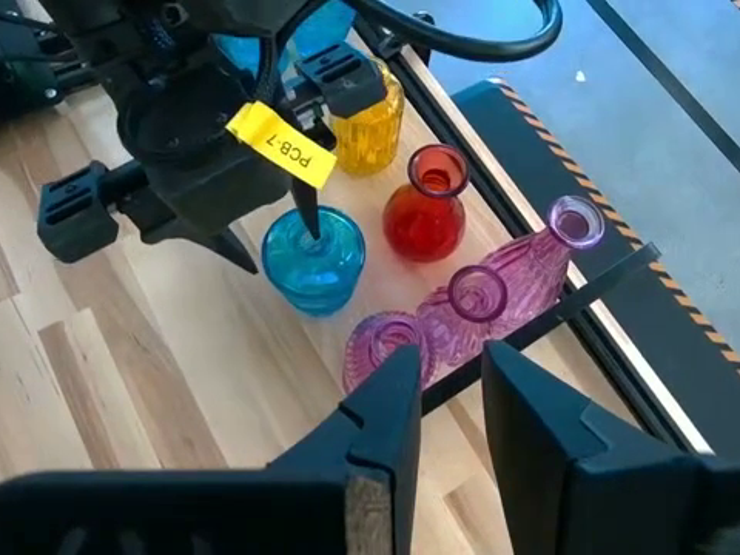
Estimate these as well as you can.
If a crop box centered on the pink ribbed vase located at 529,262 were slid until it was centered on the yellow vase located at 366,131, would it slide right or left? Left.
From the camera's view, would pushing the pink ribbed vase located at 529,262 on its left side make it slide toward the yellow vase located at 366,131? No.
